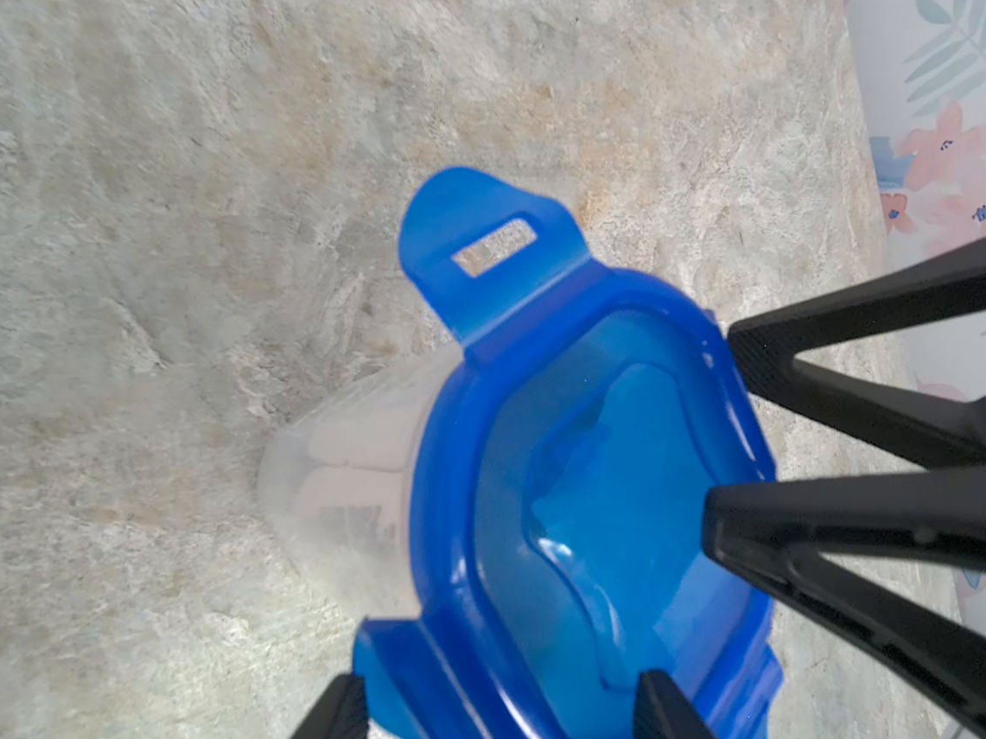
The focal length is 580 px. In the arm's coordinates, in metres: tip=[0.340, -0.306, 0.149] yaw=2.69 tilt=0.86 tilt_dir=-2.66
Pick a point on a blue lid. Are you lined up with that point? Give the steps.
Blue lid: pixel (557, 320)
Spot straight below the gripper: (504, 692)
Offset right in the image: about 0.002 m
Offset up in the image: about 0.056 m
Image right, in the arm's axes = (cos(yaw), sin(yaw)) = (cos(2.69), sin(2.69)) = (-0.900, 0.436)
Image up, in the arm's axes = (-sin(yaw), cos(yaw)) = (-0.436, -0.900)
Move = offset right * image right + offset up * image up = 0.002 * (-0.900, 0.436) + 0.056 * (-0.436, -0.900) = (-0.026, -0.050) m
Target = tip + move = (0.340, -0.306) + (-0.026, -0.050) = (0.314, -0.356) m
Distance to move = sqrt((-0.026)^2 + (-0.050)^2) = 0.056 m
Lined up (within 0.02 m)? 0.056 >= 0.02, so no
